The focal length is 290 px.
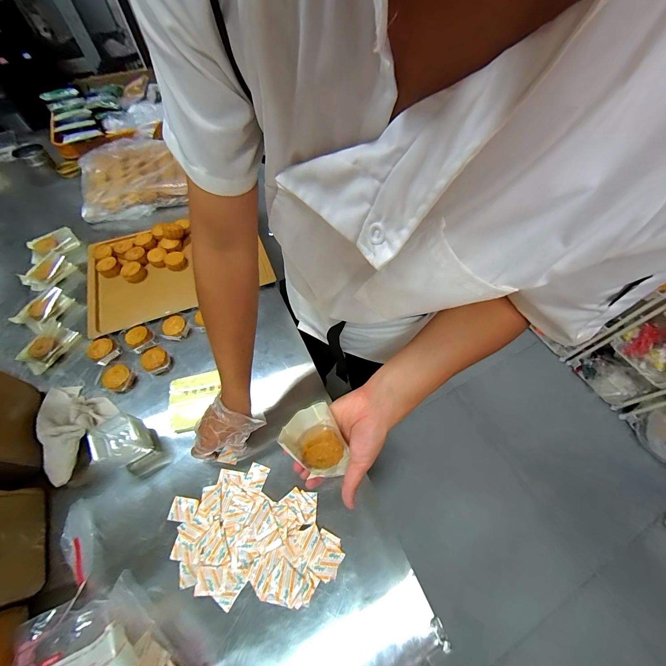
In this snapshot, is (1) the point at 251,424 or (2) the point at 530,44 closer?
(2) the point at 530,44

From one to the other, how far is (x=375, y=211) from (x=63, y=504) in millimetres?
678

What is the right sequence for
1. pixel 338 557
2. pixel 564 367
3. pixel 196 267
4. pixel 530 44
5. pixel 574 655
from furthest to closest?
pixel 564 367 > pixel 574 655 > pixel 338 557 > pixel 196 267 > pixel 530 44

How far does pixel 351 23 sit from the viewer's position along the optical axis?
158mm

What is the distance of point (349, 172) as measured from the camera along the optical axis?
19.9 cm

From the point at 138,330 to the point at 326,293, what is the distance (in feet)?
1.590

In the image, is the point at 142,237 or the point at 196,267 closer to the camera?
the point at 196,267

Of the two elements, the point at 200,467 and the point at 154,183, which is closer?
the point at 200,467

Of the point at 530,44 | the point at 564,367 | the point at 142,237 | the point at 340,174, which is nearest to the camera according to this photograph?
the point at 530,44

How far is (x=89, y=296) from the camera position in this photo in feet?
2.320

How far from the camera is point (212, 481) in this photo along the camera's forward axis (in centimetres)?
51.6

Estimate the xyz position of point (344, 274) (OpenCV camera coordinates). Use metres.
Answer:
(0.014, -0.071, 0.353)

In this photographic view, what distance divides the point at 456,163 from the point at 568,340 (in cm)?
25.9

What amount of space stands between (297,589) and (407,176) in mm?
542

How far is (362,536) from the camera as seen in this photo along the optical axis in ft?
1.573

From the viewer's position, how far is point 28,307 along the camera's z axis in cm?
64.8

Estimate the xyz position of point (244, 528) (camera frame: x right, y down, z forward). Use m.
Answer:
(-0.143, 0.315, 0.467)

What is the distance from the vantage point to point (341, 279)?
35.7cm

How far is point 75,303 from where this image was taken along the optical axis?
0.699m

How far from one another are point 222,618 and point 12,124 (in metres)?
2.876

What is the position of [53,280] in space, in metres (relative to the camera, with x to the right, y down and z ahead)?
(-0.672, -0.125, 0.698)

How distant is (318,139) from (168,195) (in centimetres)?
85.2

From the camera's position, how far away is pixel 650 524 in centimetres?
125.6
